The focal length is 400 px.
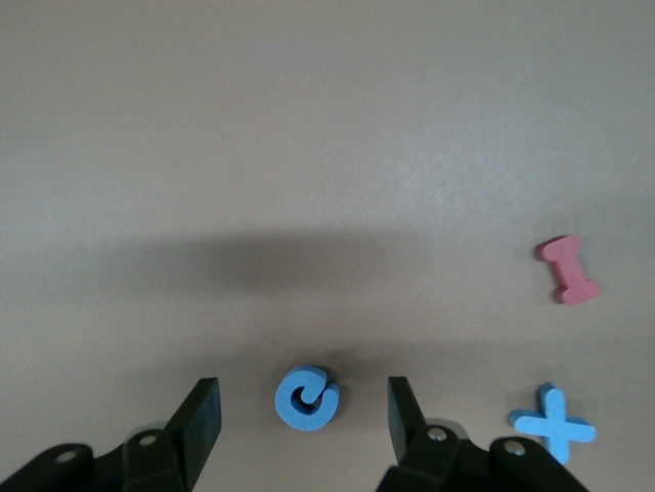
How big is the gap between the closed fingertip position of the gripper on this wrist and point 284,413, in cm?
4.5

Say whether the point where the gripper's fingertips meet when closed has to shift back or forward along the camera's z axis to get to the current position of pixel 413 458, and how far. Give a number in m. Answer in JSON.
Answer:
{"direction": "back", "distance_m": 0.064}

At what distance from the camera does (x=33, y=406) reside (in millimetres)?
222

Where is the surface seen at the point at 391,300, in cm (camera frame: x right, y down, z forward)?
(3.1, 2.7, 20.1)

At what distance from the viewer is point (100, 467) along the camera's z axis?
0.348 ft

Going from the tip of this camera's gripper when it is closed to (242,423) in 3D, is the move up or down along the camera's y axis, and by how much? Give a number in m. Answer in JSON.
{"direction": "down", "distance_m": 0.035}

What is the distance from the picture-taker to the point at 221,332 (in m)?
0.210

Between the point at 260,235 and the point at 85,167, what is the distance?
10.2 centimetres

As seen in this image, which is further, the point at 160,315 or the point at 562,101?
the point at 160,315

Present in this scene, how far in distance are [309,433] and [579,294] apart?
0.151 metres

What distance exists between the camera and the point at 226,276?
0.682 feet

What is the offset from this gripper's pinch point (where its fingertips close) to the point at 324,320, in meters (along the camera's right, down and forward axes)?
(0.008, -0.022, 0.041)

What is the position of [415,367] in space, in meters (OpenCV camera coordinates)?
(0.044, 0.061, 0.202)

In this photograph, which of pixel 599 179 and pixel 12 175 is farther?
pixel 12 175

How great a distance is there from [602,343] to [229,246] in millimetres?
193

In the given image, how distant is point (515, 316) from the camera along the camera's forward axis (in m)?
0.196

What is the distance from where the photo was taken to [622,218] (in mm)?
189

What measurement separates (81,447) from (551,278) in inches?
7.88

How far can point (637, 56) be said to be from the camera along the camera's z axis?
0.603 ft

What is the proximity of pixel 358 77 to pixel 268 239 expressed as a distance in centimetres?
9.3

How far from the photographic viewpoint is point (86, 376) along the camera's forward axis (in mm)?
218

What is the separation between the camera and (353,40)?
195mm

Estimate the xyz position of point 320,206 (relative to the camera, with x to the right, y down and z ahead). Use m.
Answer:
(-0.005, -0.021, 0.201)

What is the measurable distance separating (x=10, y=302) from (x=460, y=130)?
0.259 meters
